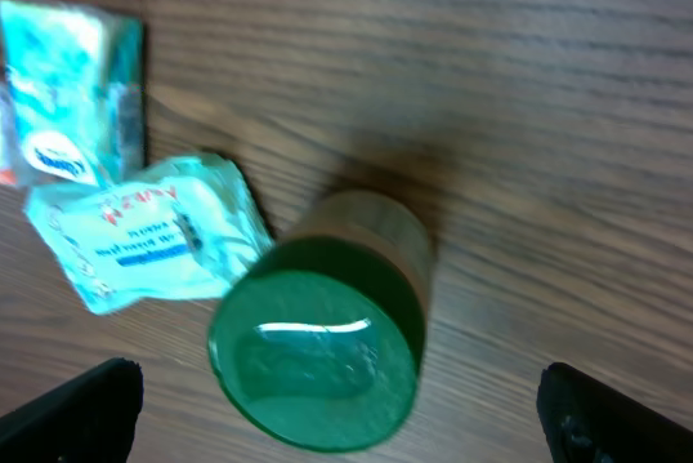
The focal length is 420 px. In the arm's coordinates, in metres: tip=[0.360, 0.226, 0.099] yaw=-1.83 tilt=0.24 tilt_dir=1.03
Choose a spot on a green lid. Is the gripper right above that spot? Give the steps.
Green lid: pixel (317, 333)
Where the gripper would land: (354, 344)
Gap right in the picture ≈ -0.010 m
Gap up in the picture ≈ 0.000 m
Picture right, in the arm's axes = (cos(yaw), sin(yaw)) = (cos(-1.83), sin(-1.83)) = (-0.256, -0.967)
Picture up, in the arm's axes = (-sin(yaw), cos(yaw)) = (0.967, -0.256)
Move = gap right * picture right + gap up * picture up = -0.010 * (-0.256, -0.967) + 0.000 * (0.967, -0.256) = (0.003, 0.010) m
Target = tip + move = (0.360, 0.226) + (0.003, 0.010) = (0.363, 0.236) m
Length of the move = sqrt(0.003^2 + 0.010^2) = 0.010 m
Lined up (within 0.02 m)? 0.010 < 0.02, so yes
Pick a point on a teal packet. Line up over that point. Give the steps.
Teal packet: pixel (160, 237)
Where the gripper would land: (354, 344)
Gap right in the picture ≈ -0.104 m
Gap up in the picture ≈ -0.006 m, ignoring height (the point only appears above the landing spot because of the viewpoint)
Picture right, in the arm's axes = (cos(yaw), sin(yaw)) = (cos(-1.83), sin(-1.83)) = (-0.256, -0.967)
Picture up, in the arm's axes = (-sin(yaw), cos(yaw)) = (0.967, -0.256)
Move = gap right * picture right + gap up * picture up = -0.104 * (-0.256, -0.967) + (-0.006) * (0.967, -0.256) = (0.021, 0.102) m
Target = tip + move = (0.360, 0.226) + (0.021, 0.102) = (0.381, 0.328) m
Length of the move = sqrt(0.021^2 + 0.102^2) = 0.104 m
Lined up already (within 0.02 m)? 0.104 >= 0.02, so no
